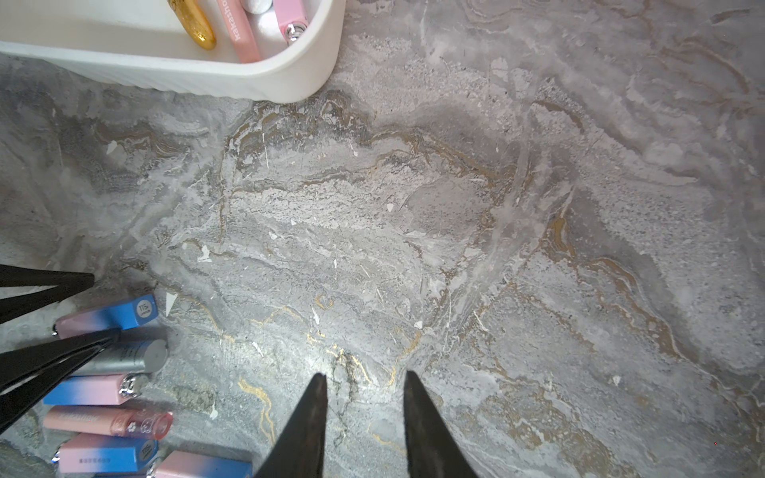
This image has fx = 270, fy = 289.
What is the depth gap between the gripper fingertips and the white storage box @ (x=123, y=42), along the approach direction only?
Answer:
about 20.2 cm
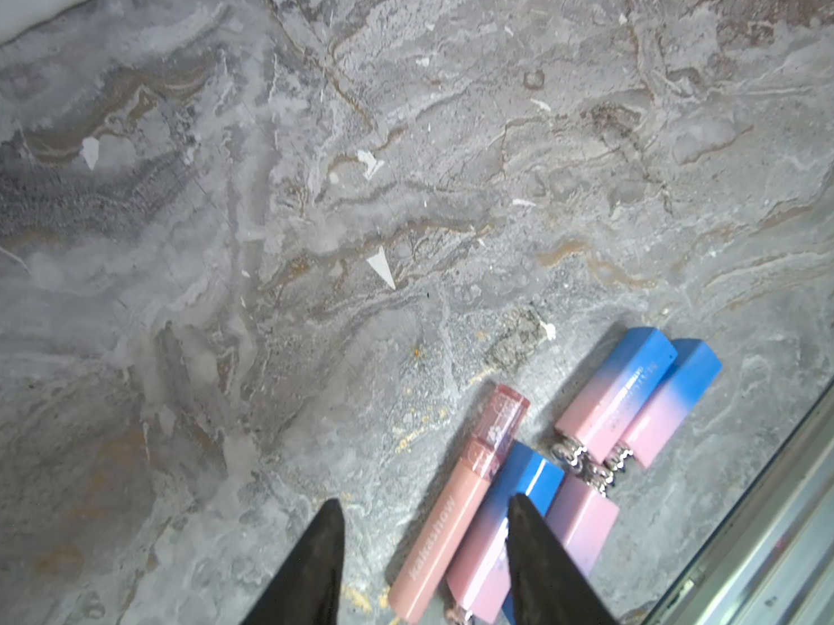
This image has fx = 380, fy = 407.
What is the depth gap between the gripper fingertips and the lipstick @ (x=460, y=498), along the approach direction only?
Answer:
about 4.8 cm
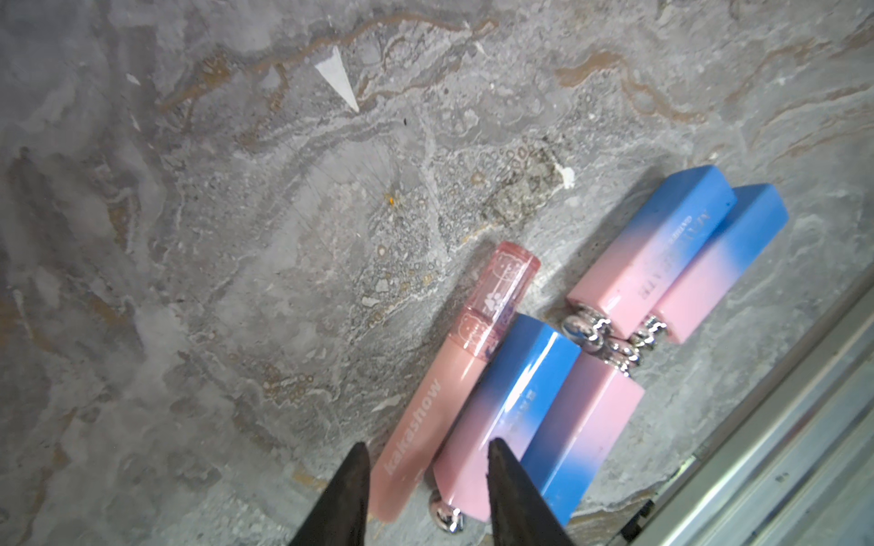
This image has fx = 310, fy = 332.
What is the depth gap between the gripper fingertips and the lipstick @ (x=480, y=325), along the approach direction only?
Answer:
about 2.6 cm
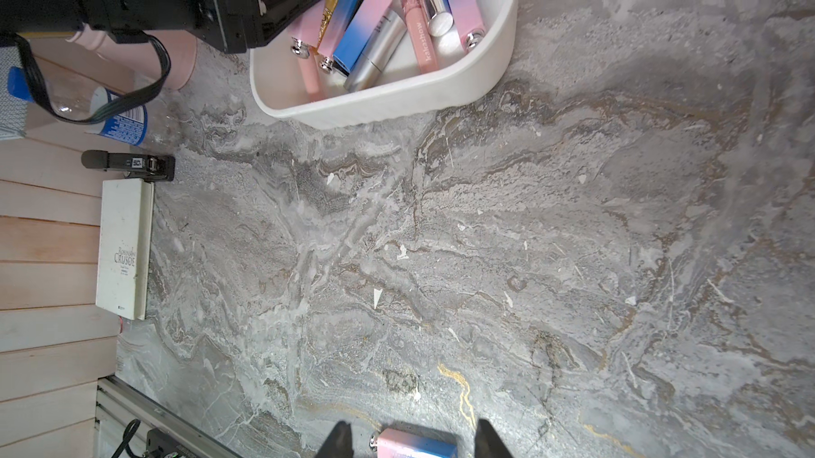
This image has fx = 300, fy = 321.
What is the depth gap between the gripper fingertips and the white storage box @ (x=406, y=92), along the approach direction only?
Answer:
about 19.0 cm
